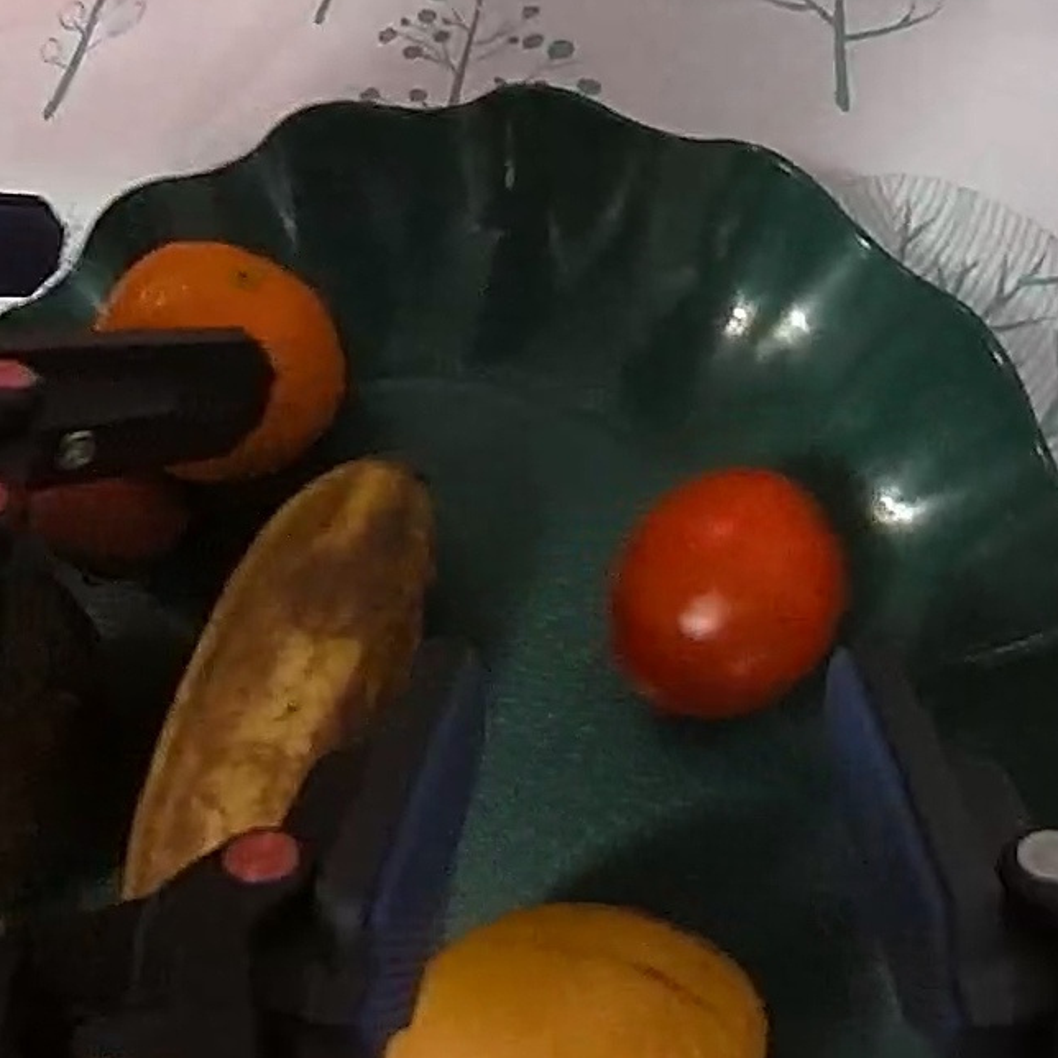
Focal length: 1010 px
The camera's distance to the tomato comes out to 134 millimeters.
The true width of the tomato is 34 millimeters.
